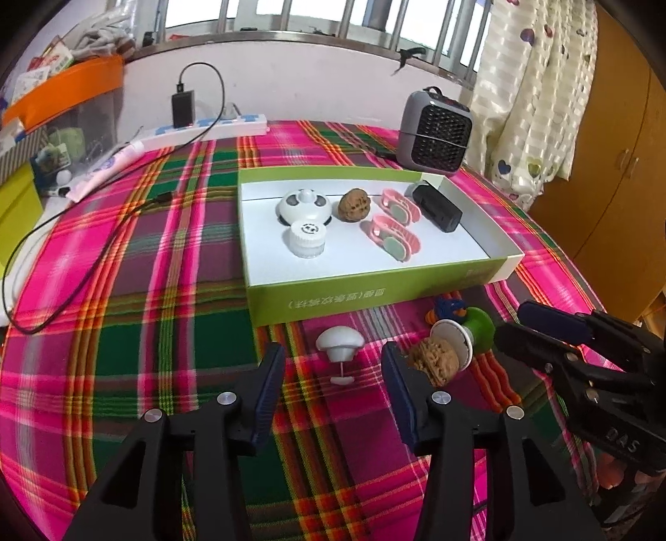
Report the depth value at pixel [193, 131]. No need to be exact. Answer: Approximately 13 in
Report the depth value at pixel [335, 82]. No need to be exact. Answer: Approximately 20 in
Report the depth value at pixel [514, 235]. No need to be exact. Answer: Approximately 12 in
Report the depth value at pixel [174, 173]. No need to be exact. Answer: Approximately 11 in
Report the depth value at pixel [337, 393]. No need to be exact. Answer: Approximately 5 in
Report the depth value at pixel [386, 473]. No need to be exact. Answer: Approximately 4 in
